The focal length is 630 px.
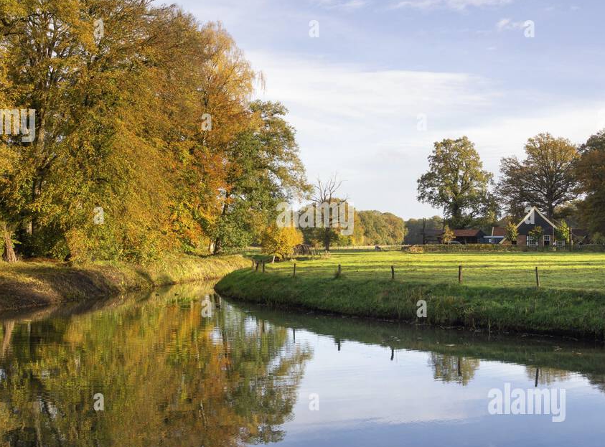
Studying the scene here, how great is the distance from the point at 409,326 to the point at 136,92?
19.9 m

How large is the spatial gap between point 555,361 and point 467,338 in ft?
14.5

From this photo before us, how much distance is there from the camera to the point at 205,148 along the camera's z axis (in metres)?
47.2

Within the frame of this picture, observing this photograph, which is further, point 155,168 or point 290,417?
point 155,168

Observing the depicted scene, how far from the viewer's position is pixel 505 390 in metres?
12.6

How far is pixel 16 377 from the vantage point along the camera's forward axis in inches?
520

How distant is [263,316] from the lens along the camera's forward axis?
27.4 m

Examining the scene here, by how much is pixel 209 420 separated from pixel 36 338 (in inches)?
435

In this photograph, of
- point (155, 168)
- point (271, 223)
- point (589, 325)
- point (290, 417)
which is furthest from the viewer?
point (271, 223)

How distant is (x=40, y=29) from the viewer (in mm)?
31557

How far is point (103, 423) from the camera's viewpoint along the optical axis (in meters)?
9.82

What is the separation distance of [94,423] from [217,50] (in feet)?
148

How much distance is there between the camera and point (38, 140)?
1285 inches

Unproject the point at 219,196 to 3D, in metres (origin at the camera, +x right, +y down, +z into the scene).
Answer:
(-6.93, -2.24, 52.57)

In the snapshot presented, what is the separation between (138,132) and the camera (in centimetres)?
3521

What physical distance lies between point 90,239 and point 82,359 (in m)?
18.7

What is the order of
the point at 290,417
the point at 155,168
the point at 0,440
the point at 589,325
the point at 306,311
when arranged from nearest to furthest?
the point at 0,440 < the point at 290,417 < the point at 589,325 < the point at 306,311 < the point at 155,168

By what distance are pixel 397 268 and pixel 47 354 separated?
24073 mm

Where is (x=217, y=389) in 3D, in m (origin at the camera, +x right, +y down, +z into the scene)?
(-1.70, 3.30, 12.38)

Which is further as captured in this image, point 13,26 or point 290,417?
point 13,26

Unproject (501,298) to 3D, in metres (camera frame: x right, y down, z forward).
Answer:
(7.05, 2.65, 22.00)

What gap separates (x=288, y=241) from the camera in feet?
178

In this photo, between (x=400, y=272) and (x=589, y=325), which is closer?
(x=589, y=325)
